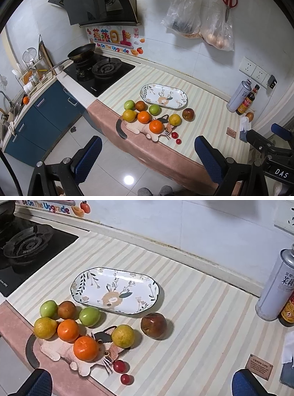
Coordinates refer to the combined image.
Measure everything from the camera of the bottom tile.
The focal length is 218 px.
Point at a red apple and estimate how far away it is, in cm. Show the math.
Location: (153, 325)
Endpoints: (140, 321), (167, 329)
Span in the image = √((167 - 140)² + (329 - 321)²) = 28 px
Real span ≈ 7.0 cm
Distance = focal length · real span / span in the image = 218 · 7.0 / 28 = 54.5 cm
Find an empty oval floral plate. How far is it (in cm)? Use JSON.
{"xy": [116, 290], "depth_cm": 67.4}
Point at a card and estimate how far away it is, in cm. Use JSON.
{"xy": [259, 367], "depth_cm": 49.8}
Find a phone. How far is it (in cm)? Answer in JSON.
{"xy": [292, 373], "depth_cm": 46.5}
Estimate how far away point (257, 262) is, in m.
0.568
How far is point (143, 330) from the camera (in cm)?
55.5
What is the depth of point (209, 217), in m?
0.565
